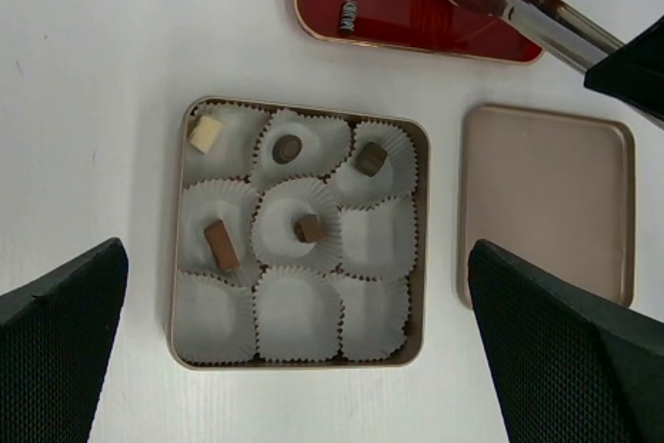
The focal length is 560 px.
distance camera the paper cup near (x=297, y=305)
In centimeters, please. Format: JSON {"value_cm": 41.5}
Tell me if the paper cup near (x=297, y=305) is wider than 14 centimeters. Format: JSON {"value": false}
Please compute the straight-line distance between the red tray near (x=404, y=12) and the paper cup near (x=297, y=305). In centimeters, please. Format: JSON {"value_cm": 26.4}
